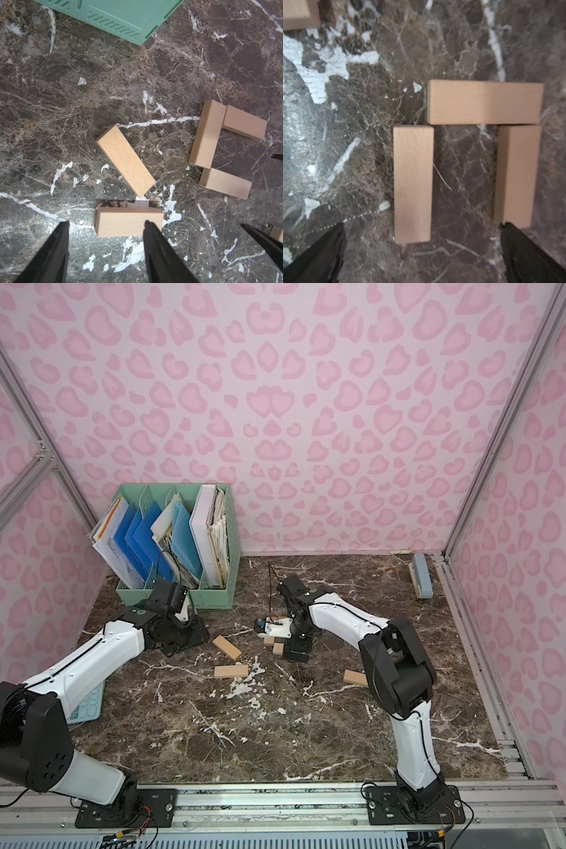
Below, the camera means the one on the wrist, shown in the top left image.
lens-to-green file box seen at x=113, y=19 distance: 16.6 centimeters
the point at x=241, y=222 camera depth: 32.1 centimeters
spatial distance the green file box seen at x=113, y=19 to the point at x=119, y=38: 2.8 centimeters
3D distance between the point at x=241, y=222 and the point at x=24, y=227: 34.4 centimeters
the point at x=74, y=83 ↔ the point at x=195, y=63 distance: 17.5 centimeters
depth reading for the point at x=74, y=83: 17.2 centimeters
